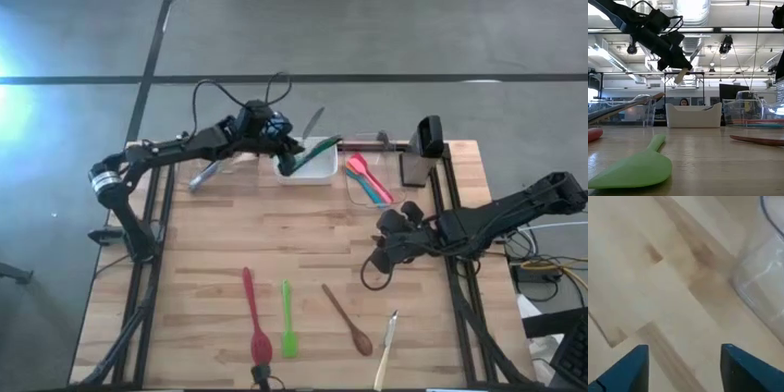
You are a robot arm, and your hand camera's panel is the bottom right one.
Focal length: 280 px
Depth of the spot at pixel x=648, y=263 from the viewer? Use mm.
267 mm
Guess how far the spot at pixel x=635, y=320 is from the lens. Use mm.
244 mm
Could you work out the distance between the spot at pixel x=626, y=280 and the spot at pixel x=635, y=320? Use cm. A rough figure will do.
4 cm
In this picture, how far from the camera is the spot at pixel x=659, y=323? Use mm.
246 mm
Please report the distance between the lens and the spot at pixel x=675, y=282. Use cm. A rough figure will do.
26 cm
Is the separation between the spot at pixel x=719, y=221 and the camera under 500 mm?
yes
